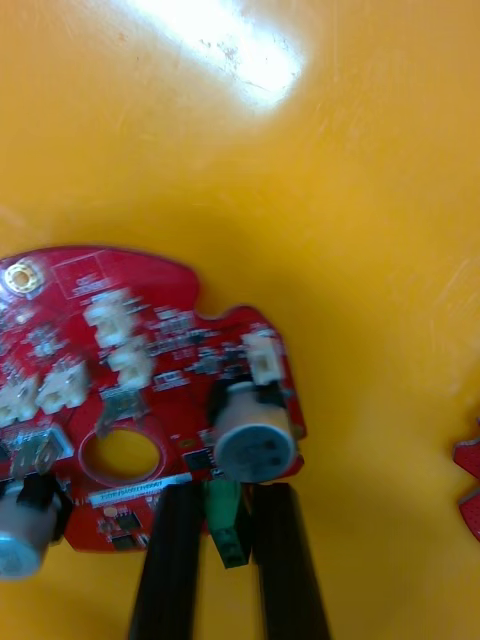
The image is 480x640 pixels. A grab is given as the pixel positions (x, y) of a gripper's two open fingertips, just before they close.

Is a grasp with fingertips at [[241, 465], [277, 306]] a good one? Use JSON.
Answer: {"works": true}

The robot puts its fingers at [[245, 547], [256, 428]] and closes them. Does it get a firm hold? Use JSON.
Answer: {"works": false, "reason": "finger_hits_object"}

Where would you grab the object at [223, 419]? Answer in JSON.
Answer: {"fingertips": [[158, 298], [324, 483]]}

